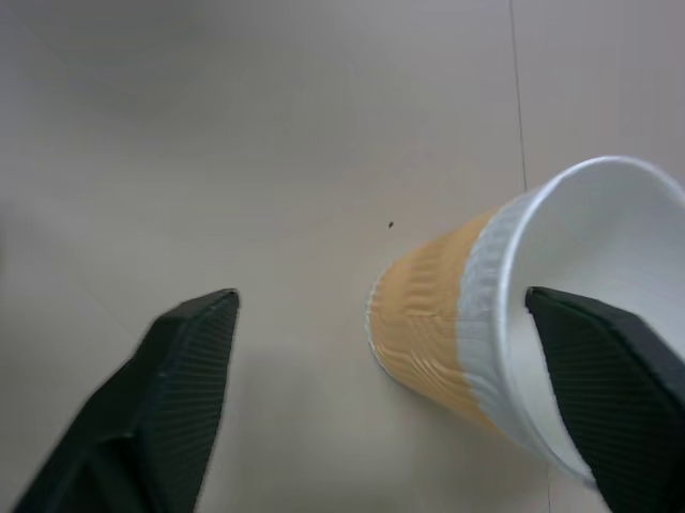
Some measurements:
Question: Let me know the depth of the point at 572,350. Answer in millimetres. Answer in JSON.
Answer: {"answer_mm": 82}

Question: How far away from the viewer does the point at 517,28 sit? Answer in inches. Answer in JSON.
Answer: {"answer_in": 9.2}

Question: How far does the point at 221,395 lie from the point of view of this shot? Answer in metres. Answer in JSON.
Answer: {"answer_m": 0.088}

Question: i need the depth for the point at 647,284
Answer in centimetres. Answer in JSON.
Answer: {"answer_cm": 12.6}

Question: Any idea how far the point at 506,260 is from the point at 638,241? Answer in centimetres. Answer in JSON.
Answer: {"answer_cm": 5.7}

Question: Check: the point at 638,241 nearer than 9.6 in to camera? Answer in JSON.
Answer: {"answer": true}

